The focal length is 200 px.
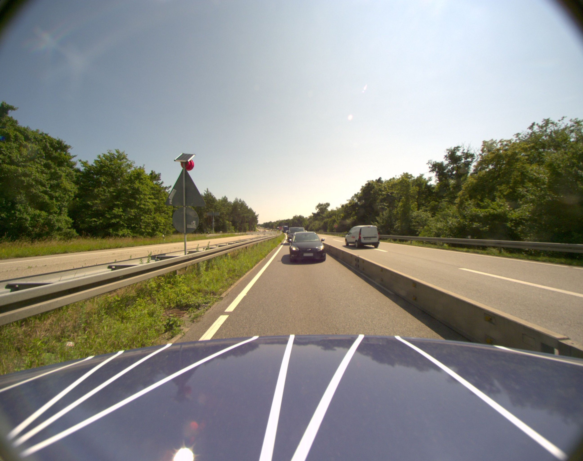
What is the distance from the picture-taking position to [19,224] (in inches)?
599

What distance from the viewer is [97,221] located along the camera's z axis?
2760 cm

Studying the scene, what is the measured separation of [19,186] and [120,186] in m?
11.8

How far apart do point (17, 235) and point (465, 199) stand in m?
37.4

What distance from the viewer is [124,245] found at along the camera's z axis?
17.7 meters

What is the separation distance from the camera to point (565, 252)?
786 centimetres

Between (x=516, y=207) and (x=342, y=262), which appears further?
(x=516, y=207)

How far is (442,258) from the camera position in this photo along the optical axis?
10.4m

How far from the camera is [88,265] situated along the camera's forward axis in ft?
27.4

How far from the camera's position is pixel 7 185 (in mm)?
14968

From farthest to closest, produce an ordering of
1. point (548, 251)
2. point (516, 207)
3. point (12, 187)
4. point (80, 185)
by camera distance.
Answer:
point (80, 185), point (12, 187), point (516, 207), point (548, 251)

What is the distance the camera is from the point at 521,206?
1376 cm

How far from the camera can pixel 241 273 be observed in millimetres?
7144

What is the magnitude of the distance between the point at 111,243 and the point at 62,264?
10399mm

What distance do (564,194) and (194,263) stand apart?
16163 mm

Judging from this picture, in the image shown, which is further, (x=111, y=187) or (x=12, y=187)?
(x=111, y=187)

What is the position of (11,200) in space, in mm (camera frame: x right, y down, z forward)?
(-20481, -2364, 14919)

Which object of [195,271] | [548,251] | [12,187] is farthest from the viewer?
[12,187]

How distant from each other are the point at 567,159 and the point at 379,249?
31.2ft

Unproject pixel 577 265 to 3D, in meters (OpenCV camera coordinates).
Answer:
(10.29, 1.19, 7.40)

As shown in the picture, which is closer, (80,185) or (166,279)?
(166,279)

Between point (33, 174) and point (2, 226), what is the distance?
4.94 m

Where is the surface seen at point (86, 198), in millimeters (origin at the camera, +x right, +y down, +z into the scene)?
(-25634, -4285, 25401)
